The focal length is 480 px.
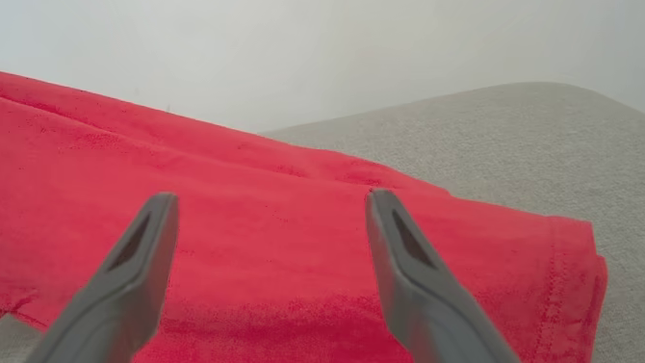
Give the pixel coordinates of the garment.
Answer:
(211,196)

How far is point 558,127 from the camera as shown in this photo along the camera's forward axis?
422 millimetres

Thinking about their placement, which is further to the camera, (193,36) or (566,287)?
(193,36)

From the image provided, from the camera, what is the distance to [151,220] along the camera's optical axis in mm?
97

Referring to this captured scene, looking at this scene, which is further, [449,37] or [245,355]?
[449,37]

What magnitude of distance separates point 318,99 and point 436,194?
366 millimetres

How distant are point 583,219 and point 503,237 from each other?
65 millimetres

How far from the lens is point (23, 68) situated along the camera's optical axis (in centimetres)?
59.6

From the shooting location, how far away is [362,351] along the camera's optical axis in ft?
0.764

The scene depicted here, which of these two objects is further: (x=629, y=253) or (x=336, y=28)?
(x=336, y=28)

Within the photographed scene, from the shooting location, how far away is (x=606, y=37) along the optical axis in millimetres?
661

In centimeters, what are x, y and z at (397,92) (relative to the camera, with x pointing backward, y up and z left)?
(-66.9, 12.3, -10.3)

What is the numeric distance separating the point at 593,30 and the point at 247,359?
650mm

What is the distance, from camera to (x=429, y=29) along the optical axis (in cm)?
63.5

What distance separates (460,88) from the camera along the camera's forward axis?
0.677 m

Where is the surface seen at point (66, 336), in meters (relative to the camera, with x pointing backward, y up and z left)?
(-0.071, -0.025, 0.040)

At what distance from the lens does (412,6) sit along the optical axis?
0.620 meters

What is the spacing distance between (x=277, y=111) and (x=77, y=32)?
27.9cm
